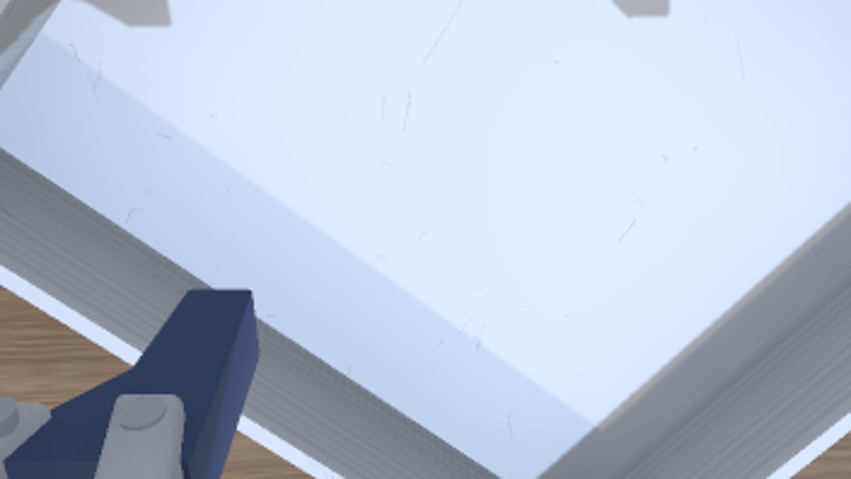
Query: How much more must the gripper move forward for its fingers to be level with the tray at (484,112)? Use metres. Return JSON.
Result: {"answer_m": 0.074}
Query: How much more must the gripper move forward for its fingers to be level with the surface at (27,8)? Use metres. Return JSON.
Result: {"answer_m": 0.055}
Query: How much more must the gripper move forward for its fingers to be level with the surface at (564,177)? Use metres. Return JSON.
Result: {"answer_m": 0.073}
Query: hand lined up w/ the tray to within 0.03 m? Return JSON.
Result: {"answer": true}
